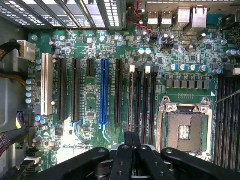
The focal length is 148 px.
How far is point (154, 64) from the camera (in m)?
0.209
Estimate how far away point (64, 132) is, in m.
0.218
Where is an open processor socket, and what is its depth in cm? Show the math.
Location: (185, 129)
Edges: (157, 127), (211, 129)
Size in pixels = sqrt((211 - 157)**2 + (129 - 127)**2) = 54 px
True size ~ 7.7 cm
Distance = focal length * true size / size in pixels = 148 * 7.7 / 54 = 21.1 cm
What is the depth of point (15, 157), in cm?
21.2
